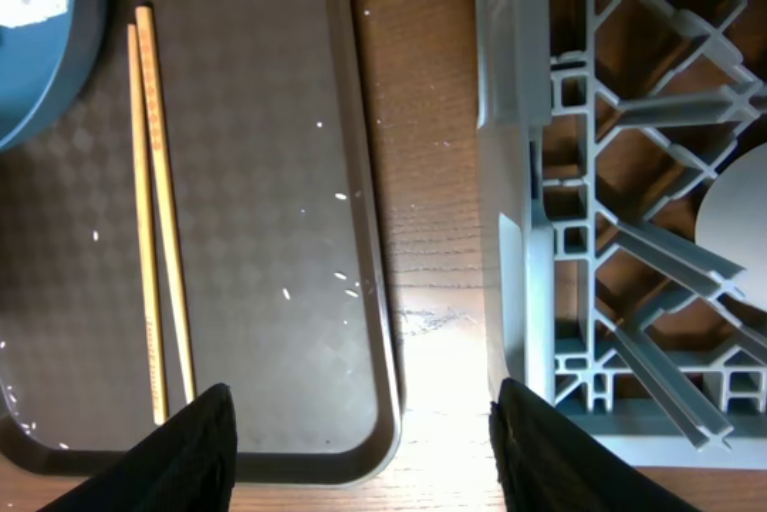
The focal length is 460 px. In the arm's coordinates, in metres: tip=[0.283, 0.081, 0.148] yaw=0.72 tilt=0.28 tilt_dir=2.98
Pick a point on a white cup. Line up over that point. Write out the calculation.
White cup: pixel (766, 215)
Where the gripper would land: (411, 255)
Error right in the picture: about 0.128 m
Error up in the picture: about 0.034 m
Picture right, in the arm's axes = (cos(yaw), sin(yaw)) = (cos(0.72), sin(0.72)) = (0.752, 0.659)
Picture up, in the arm's axes = (-sin(yaw), cos(yaw)) = (-0.659, 0.752)
Move = error right * picture right + error up * picture up = 0.128 * (0.752, 0.659) + 0.034 * (-0.659, 0.752) = (0.074, 0.110) m
New position = tip + move = (0.283, 0.081) + (0.074, 0.110) = (0.357, 0.191) m
Distance to move = sqrt(0.074^2 + 0.110^2) = 0.133 m
Lined up before moving (within 0.02 m)? 0.133 >= 0.02, so no
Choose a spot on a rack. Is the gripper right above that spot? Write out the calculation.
Rack: pixel (618, 242)
Where the gripper would land: (411, 255)
Error right in the picture: about 0.095 m
Error up in the picture: about 0.015 m
Picture right, in the arm's axes = (cos(yaw), sin(yaw)) = (cos(0.72), sin(0.72)) = (0.752, 0.659)
Picture up, in the arm's axes = (-sin(yaw), cos(yaw)) = (-0.659, 0.752)
Move = error right * picture right + error up * picture up = 0.095 * (0.752, 0.659) + 0.015 * (-0.659, 0.752) = (0.062, 0.074) m
New position = tip + move = (0.283, 0.081) + (0.062, 0.074) = (0.345, 0.155) m
Distance to move = sqrt(0.062^2 + 0.074^2) = 0.097 m
Lined up (within 0.02 m)? 0.097 >= 0.02, so no
